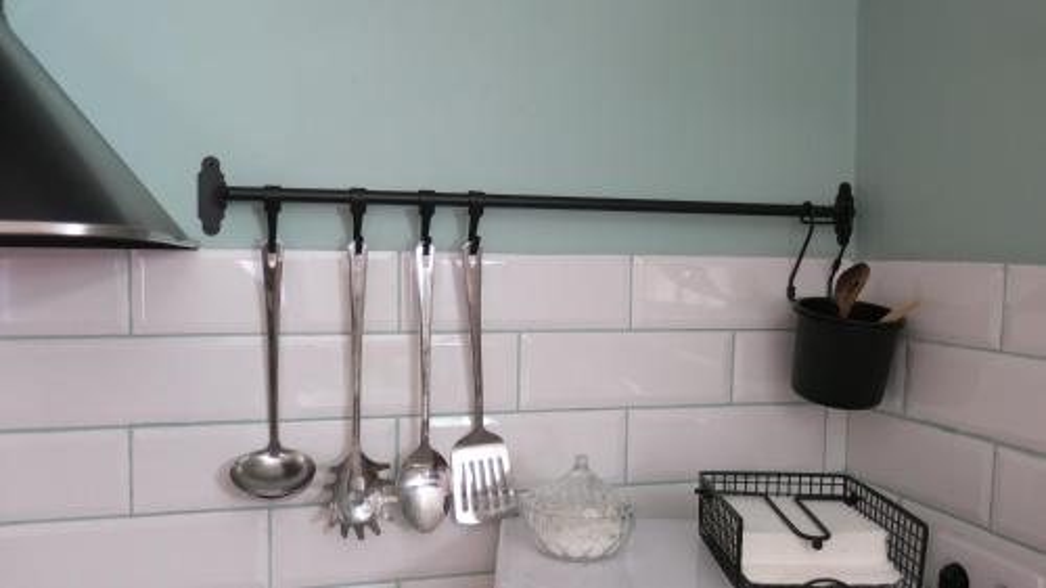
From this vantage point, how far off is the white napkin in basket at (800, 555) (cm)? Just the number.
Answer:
95.4
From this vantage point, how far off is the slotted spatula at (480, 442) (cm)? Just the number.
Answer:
110.4
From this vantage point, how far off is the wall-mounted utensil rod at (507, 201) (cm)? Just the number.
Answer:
109.2
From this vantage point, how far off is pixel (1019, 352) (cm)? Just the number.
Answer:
96.7
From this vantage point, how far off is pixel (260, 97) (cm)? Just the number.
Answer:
105.6
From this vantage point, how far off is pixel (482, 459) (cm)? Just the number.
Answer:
110.1
